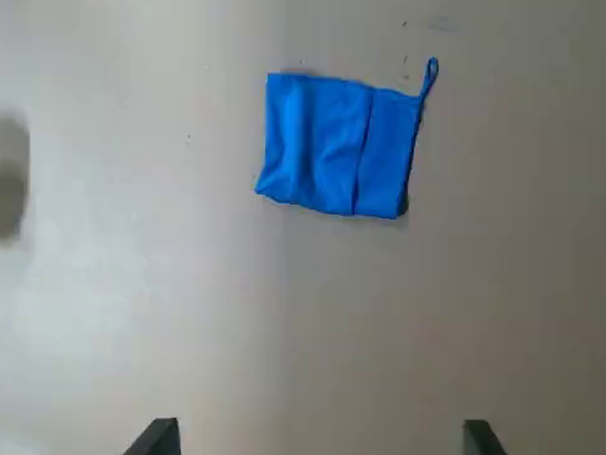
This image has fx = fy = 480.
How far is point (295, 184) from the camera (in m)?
0.55
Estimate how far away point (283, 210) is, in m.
0.57
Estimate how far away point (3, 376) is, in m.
0.62
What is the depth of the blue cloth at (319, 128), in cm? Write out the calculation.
Physical span ≈ 16.8 cm
Endpoints: (267, 123), (414, 139)
Span in pixels = sqrt((414 - 267)^2 + (139 - 123)^2) = 148 px
Distance = focal length * physical span / span in pixels = 480 * 16.8 / 148 = 54.5 cm
